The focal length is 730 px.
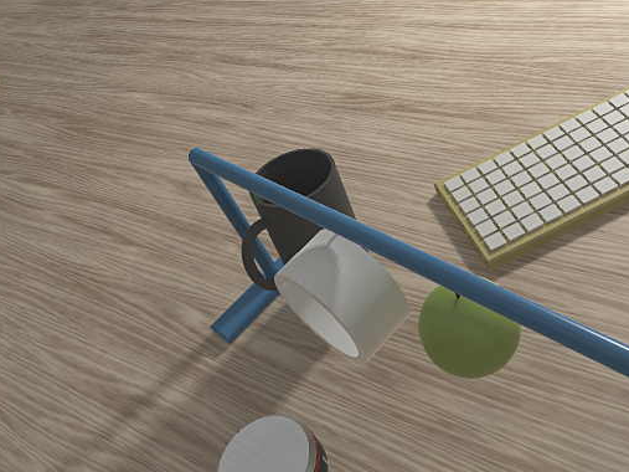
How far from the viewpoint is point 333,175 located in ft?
2.002

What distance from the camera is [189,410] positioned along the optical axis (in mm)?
689

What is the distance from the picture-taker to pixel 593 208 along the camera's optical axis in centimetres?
64.4

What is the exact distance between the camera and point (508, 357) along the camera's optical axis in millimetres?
456

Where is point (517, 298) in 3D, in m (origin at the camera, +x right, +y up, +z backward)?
(0.113, -0.035, -0.401)

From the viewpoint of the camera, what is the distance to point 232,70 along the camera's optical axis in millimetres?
1110

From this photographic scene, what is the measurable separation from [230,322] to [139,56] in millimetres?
705

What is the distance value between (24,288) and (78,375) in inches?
7.84

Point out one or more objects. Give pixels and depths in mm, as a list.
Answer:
- ball (465, 335): 444 mm
- keyboard (627, 147): 673 mm

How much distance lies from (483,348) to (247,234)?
0.244 meters

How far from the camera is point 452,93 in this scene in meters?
0.862

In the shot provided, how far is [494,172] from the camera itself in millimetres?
720

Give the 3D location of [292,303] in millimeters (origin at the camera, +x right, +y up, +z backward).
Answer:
(-17, -52, -569)

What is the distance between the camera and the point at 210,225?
0.867 meters

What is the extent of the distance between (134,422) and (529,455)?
1.206 ft
